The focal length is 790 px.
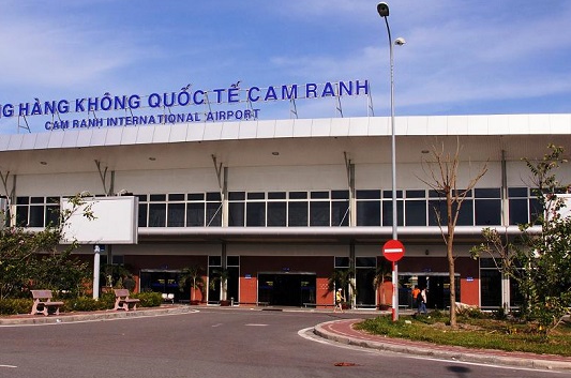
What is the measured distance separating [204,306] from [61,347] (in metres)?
25.2

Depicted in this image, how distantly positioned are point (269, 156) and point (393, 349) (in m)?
25.7

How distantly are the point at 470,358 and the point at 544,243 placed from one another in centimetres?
549

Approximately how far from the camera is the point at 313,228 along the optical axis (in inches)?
1641

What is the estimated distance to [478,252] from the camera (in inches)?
974

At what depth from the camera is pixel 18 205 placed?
1964 inches

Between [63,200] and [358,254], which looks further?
[358,254]

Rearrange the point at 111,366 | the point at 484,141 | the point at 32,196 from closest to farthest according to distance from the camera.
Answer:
the point at 111,366 → the point at 484,141 → the point at 32,196

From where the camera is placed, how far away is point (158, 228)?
145 feet

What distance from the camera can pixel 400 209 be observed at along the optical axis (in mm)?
43340

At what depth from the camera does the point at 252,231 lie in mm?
42203

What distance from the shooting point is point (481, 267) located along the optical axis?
42.0 meters

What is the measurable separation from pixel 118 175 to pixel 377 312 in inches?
721

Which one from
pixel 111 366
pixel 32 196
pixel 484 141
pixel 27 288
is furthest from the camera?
pixel 32 196

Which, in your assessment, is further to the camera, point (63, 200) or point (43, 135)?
point (43, 135)

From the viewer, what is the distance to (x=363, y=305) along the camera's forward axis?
43267 mm

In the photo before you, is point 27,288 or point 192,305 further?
point 192,305

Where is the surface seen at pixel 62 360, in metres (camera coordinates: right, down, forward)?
(-4.18, 3.22, 14.75)

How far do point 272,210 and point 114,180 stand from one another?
10.5 m

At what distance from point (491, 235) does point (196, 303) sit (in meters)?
24.1

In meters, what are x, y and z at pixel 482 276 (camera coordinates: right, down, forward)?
(10.19, 4.54, 41.99)

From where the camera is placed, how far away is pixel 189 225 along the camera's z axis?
4566 centimetres

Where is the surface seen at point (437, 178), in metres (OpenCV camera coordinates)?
(8.11, -0.58, 43.04)
